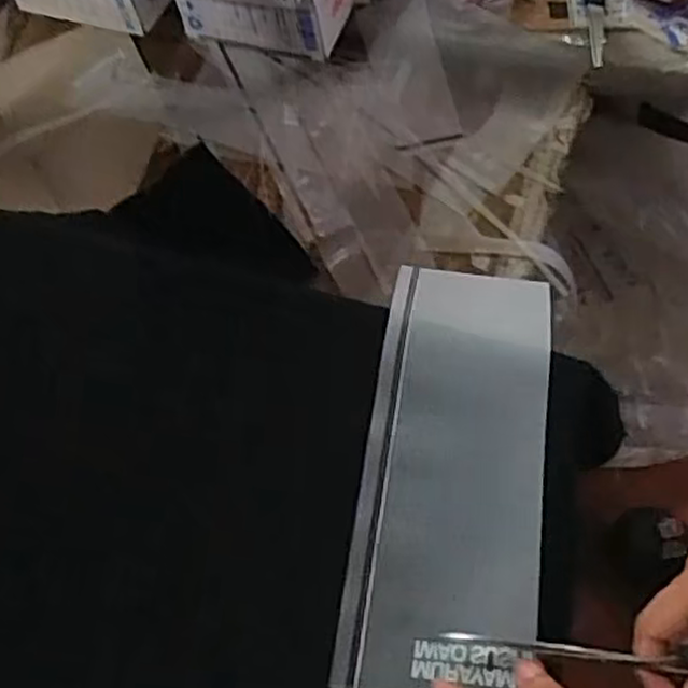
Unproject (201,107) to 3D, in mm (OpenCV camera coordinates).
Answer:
(-142, -242, 822)

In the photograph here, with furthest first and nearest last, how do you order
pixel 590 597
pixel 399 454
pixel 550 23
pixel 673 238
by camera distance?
pixel 590 597 → pixel 673 238 → pixel 550 23 → pixel 399 454

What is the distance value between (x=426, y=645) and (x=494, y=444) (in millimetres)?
122

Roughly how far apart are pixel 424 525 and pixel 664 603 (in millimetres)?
139

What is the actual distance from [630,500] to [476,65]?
781 millimetres

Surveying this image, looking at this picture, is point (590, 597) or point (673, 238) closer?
point (673, 238)

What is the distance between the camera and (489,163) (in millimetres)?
732

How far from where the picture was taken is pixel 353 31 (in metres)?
0.82

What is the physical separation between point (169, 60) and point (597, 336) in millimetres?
625

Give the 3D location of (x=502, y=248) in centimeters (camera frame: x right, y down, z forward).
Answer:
(14.1, -8.5, 69.3)

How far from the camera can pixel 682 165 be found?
1.12m

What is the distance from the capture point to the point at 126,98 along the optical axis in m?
0.82

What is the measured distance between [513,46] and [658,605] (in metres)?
0.55

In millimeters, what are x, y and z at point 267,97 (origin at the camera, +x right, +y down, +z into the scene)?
(-77, -257, 829)

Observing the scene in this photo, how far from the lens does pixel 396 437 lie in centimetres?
50.6

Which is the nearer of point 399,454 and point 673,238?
point 399,454

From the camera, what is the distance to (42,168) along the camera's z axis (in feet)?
2.66

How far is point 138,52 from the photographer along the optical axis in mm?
850

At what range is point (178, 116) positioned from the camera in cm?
81.5

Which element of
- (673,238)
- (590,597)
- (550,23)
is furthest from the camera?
(590,597)

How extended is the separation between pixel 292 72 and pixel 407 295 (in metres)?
0.38

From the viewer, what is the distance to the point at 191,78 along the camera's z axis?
0.88 metres

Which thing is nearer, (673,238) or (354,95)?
(354,95)
